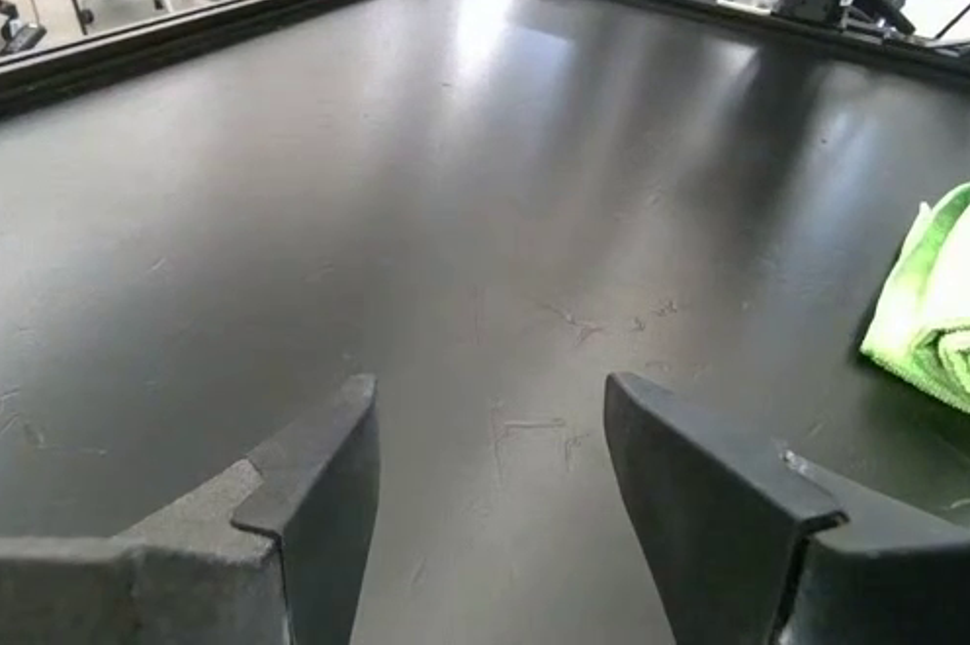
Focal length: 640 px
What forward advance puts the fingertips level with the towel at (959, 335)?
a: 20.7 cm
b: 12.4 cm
b
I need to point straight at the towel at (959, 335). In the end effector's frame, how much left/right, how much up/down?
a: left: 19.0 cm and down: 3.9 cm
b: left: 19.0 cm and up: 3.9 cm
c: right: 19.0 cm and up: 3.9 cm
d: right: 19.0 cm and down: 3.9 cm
d
